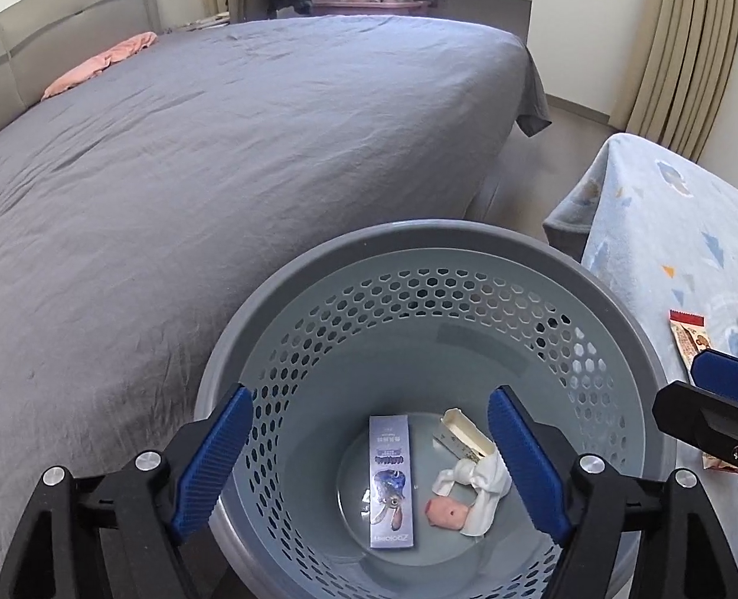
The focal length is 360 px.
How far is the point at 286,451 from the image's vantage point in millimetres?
247

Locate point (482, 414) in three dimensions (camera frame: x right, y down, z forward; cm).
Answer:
(12.3, 12.5, 36.6)

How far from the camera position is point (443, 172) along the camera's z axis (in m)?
0.47

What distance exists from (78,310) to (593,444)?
1.229ft

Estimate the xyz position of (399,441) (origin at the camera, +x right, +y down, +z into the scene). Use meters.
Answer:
(0.033, 0.154, 0.372)

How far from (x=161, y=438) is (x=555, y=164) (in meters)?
1.48

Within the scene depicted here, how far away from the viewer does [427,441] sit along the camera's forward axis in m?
0.39

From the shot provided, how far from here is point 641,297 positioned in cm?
22.4

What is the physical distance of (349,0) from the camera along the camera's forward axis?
1.62m

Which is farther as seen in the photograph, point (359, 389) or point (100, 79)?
point (100, 79)

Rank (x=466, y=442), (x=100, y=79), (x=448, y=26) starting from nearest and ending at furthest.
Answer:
(x=466, y=442)
(x=448, y=26)
(x=100, y=79)

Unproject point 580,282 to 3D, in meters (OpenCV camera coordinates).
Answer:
(0.140, -0.011, 0.211)

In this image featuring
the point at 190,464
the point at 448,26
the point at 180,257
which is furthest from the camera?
the point at 448,26

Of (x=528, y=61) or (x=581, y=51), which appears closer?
(x=528, y=61)

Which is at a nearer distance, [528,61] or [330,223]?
[330,223]

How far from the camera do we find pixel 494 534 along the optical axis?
30.7 cm

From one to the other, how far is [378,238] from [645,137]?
1.91 meters

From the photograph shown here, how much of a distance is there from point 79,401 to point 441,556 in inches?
14.20

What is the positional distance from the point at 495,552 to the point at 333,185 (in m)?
0.39

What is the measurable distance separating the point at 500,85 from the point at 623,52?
135.4 centimetres

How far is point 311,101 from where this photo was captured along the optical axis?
1.230 feet

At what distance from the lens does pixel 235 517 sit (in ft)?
0.44

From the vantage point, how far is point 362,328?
0.30m
